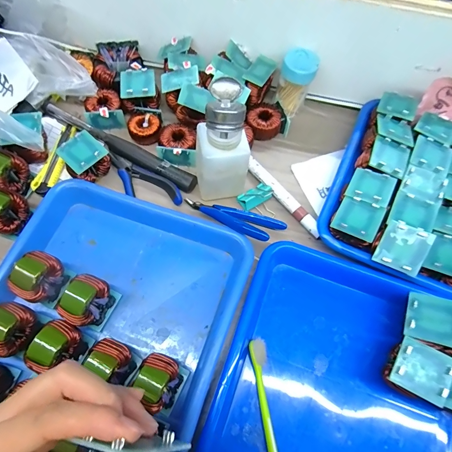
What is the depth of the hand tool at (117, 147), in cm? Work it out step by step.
Opposite edges: (44, 106), (195, 187)
Actual span across the line of sight ≈ 22.6 cm
Apparent span = √((195 - 44)² + (187 - 106)²) = 171 px
Focal length ≈ 290 px
Depth = focal length × actual span / apparent span = 290 × 22.6 / 171 = 38.3 cm
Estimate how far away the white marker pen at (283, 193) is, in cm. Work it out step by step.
Opposite edges: (248, 161), (317, 232)
Actual span across the line of sight ≈ 12.6 cm
Apparent span = √((317 - 248)² + (232 - 161)²) = 99 px
Depth = focal length × actual span / apparent span = 290 × 12.6 / 99 = 36.9 cm
